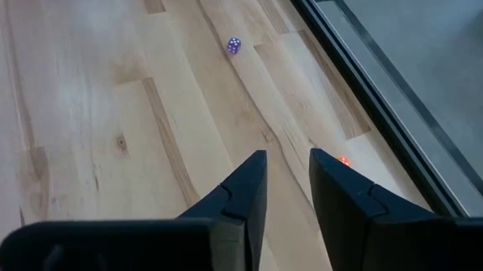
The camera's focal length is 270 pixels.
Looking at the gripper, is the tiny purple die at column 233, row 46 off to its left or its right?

left

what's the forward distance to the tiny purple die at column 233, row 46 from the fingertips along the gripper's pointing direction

9.9 in

